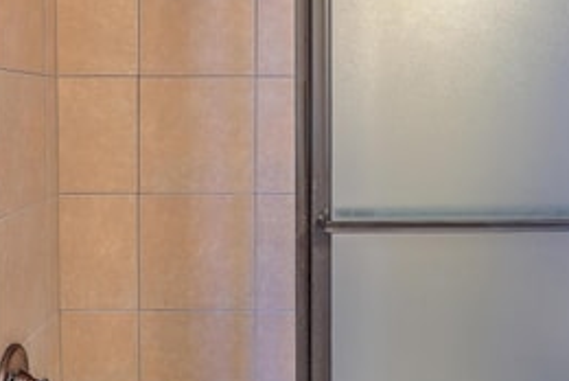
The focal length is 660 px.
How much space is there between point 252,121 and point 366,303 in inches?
32.6

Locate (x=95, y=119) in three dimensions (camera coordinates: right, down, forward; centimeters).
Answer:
(-50, -19, 170)

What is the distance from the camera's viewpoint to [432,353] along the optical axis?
1024 mm

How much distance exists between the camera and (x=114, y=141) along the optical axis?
1716 mm

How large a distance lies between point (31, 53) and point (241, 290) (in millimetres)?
807

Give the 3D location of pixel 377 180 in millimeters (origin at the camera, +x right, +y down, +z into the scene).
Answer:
(136, -18, 972)

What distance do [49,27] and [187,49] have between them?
0.35 metres

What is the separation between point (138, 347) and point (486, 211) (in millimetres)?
1130

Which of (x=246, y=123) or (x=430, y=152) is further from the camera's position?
(x=246, y=123)

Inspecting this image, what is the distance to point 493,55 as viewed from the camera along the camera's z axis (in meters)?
0.96

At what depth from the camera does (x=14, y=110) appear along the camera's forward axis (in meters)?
1.37

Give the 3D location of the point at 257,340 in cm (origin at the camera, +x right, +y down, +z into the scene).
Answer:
(-7, 39, 181)

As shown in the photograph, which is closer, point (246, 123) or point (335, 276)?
point (335, 276)

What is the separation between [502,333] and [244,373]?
3.11 ft

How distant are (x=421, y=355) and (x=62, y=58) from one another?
1176 mm

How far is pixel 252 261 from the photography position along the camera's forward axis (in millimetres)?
1781

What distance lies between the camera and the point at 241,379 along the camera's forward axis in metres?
1.82

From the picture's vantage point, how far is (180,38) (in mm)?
1685

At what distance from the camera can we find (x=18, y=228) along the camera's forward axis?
4.68 ft

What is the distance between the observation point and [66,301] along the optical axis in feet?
5.78

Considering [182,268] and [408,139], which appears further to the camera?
[182,268]
